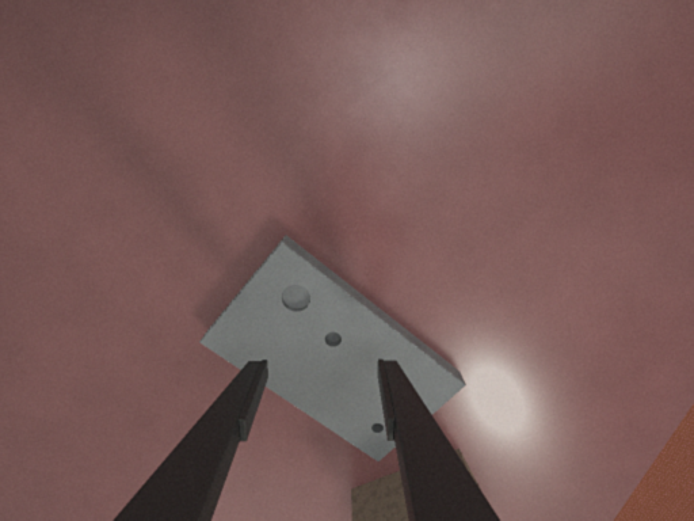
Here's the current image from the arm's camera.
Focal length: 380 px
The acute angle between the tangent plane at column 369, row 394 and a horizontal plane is 0°.
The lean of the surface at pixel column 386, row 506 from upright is 0°.
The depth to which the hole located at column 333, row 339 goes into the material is 0.005 meters.
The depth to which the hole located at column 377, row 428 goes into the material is 0.007 meters.
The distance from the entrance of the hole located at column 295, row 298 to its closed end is 0.004 meters.
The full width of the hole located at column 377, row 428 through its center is 0.007 meters.
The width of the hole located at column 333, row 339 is 0.009 meters.
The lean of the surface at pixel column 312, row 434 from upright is 90°.
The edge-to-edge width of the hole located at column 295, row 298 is 0.014 meters.
